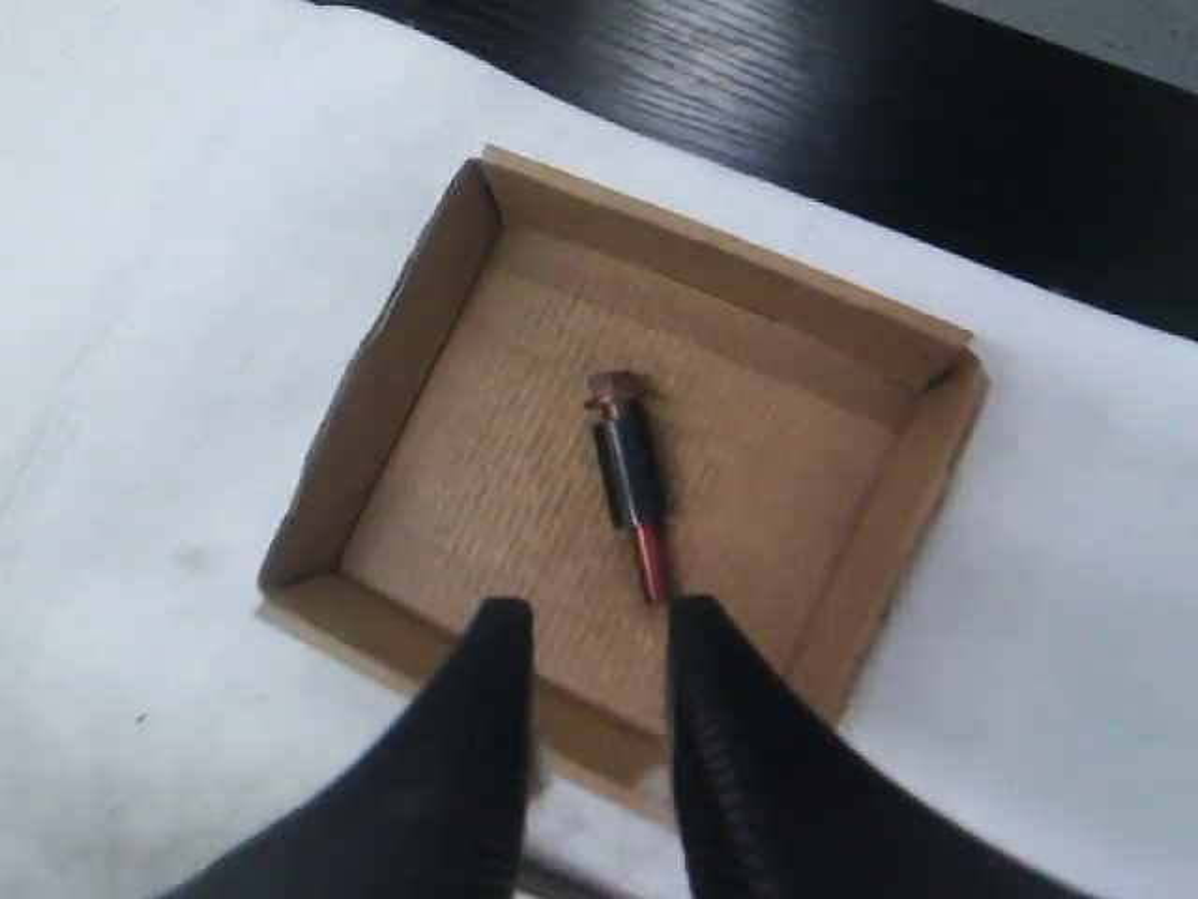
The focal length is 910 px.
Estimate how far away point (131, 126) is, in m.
0.327
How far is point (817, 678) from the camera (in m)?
0.259
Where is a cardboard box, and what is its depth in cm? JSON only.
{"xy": [817, 403], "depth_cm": 28.8}
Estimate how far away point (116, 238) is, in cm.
32.2
